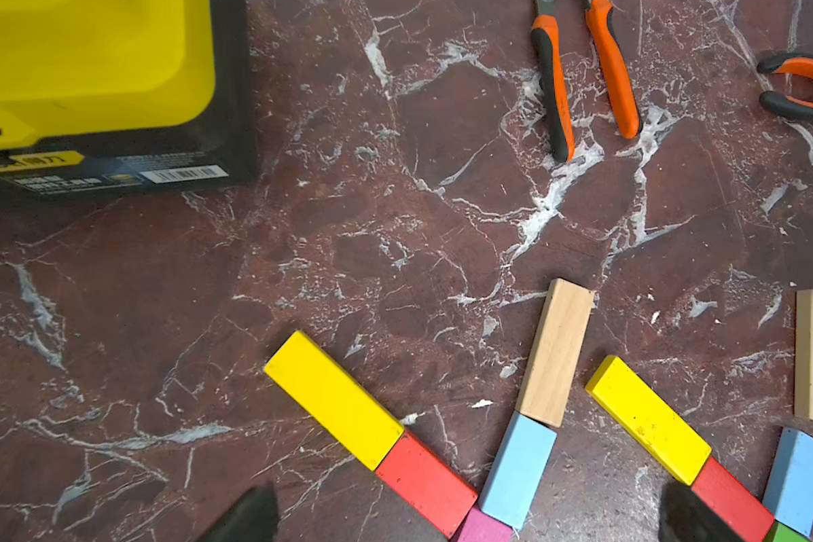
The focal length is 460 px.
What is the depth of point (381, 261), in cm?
31.8
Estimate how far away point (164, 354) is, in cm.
28.7
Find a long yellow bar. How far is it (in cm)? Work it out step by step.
Position in the image: (618, 389)
Edges: (597, 370), (700, 469)
Span in the image = √((700 − 597)² + (469 − 370)²) = 143 px
Actual span ≈ 9.5 cm
Distance from the camera = focal length × actual span / span in the image = 460 × 9.5 / 143 = 30.6 cm
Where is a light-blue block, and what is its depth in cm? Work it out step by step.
Position in the image: (528, 440)
Edges: (494, 461), (539, 480)
Span in the image = √((539 − 494)² + (480 − 461)²) = 49 px
Actual span ≈ 3.2 cm
Distance from the camera = focal length × actual span / span in the image = 460 × 3.2 / 49 = 30.0 cm
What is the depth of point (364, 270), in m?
0.315
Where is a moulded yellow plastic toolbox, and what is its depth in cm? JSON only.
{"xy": [29, 58], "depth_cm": 14.9}
